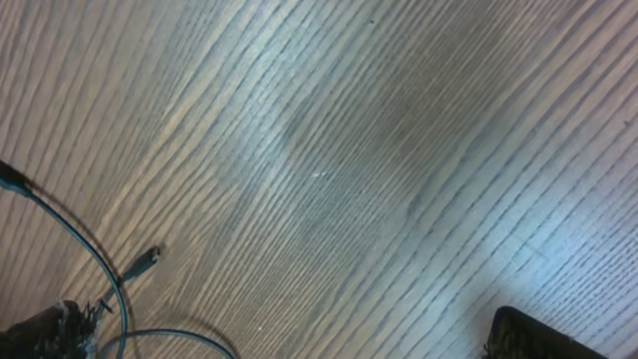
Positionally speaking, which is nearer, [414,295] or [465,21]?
[465,21]

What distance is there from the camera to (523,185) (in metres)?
0.260

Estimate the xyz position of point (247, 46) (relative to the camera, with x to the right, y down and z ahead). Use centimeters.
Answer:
(-4.5, -8.3, 25.2)

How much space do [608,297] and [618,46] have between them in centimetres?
15.6

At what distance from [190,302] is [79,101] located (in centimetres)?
16.5

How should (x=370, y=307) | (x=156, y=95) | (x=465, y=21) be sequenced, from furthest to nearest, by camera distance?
1. (x=370, y=307)
2. (x=156, y=95)
3. (x=465, y=21)

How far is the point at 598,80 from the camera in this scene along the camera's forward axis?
241 millimetres

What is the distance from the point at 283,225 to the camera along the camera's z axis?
0.917ft

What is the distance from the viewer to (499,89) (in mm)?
247

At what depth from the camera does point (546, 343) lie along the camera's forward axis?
0.253ft

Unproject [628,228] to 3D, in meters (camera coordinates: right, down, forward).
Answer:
(0.191, 0.030, 0.261)

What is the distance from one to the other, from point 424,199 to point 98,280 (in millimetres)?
251

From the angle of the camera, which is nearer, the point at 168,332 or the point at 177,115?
the point at 177,115

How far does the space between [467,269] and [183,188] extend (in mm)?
201

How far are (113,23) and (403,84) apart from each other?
191mm

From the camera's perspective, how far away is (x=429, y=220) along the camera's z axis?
0.270 m

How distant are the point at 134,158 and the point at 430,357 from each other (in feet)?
0.832

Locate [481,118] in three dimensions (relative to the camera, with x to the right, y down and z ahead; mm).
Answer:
(98, -37, 252)

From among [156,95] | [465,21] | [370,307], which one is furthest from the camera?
[370,307]

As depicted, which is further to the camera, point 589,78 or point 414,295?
point 414,295

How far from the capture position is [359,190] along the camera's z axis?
0.269 metres

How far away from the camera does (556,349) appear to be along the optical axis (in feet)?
0.245

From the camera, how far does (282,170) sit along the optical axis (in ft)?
0.886
